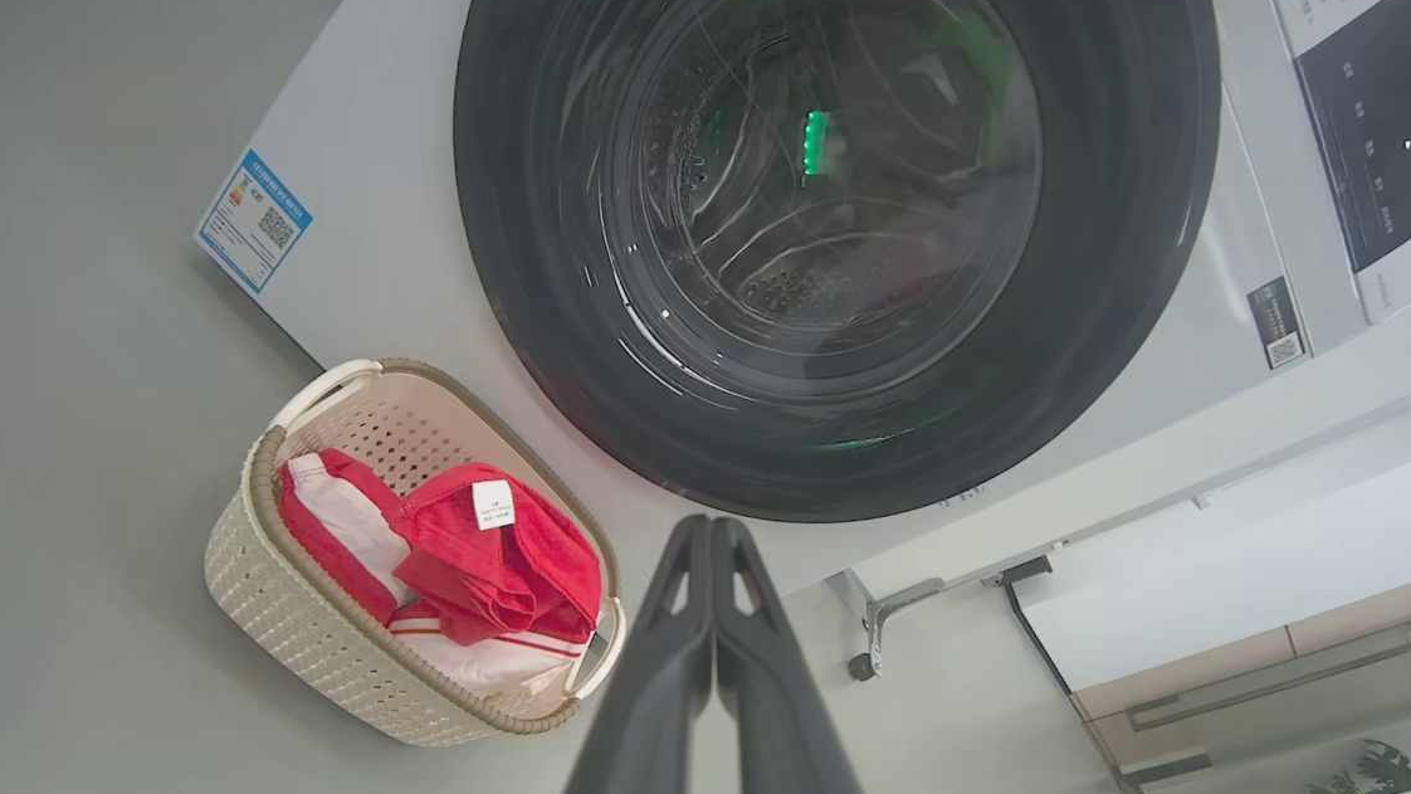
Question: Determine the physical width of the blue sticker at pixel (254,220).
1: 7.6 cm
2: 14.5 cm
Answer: 1

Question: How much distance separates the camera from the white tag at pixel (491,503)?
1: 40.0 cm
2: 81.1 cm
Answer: 1

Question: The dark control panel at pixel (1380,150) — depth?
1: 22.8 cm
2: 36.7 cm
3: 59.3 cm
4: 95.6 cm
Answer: 2

